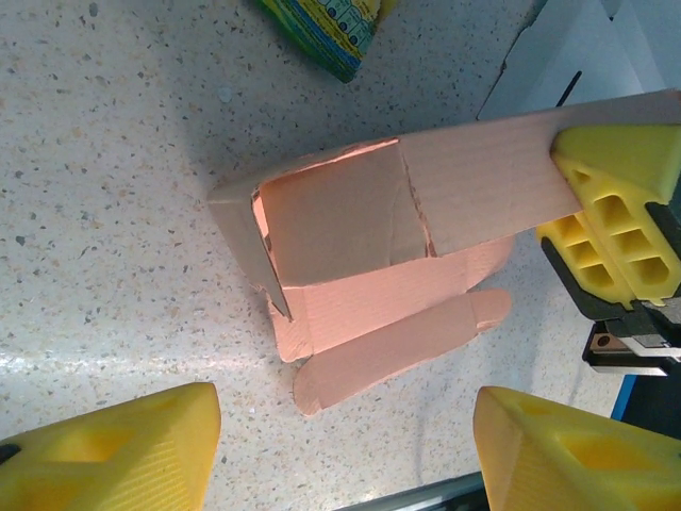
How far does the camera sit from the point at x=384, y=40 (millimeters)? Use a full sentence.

Measured from the camera, the point at x=384, y=40 is 257 millimeters away.

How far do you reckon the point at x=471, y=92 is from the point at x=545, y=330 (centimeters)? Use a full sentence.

The segment joining the point at x=471, y=92 and the point at x=545, y=330 has a length of 27.7 centimeters.

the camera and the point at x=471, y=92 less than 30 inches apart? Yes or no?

yes

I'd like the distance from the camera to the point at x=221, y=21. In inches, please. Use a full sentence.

From where the picture was taken, the point at x=221, y=21 is about 8.1 inches away.

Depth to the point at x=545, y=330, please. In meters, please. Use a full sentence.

The point at x=545, y=330 sits 0.447 meters from the camera.

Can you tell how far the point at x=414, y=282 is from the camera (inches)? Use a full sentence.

The point at x=414, y=282 lies at roughly 11.9 inches from the camera.

